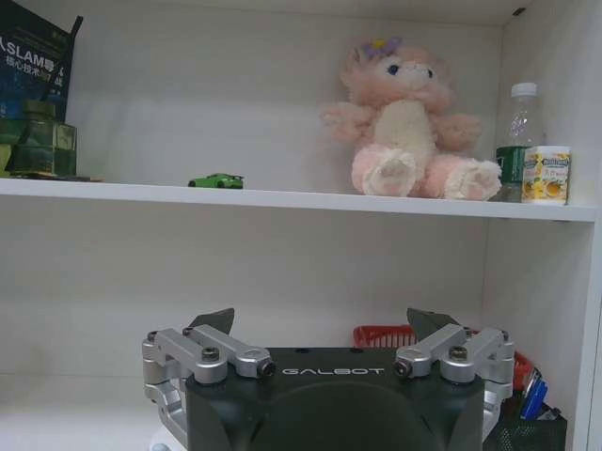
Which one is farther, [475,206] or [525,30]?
[525,30]

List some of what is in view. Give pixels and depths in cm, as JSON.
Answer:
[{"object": "shelf", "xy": [281, 199], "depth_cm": 43.1}, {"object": "green toy car", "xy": [215, 180], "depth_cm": 50.7}]

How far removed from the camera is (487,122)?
2.202 ft

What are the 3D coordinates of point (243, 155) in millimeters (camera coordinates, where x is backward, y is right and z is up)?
(-661, -105, 134)

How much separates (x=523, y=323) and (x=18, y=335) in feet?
2.84

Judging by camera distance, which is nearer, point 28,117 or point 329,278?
point 28,117

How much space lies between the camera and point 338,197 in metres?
0.43

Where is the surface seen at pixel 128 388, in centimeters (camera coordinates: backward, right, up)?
(-64.0, -30.2, -27.5)

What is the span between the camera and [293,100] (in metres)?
0.66

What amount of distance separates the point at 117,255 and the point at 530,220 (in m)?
0.69

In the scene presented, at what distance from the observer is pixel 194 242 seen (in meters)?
0.67

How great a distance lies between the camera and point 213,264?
2.207 feet

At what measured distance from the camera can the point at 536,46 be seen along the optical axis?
0.57 meters

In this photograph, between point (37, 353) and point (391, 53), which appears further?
point (37, 353)

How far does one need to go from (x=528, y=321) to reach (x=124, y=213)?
0.69 metres

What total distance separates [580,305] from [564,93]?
0.29 metres

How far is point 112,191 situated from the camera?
42.2cm

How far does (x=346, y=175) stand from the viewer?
26.38 inches
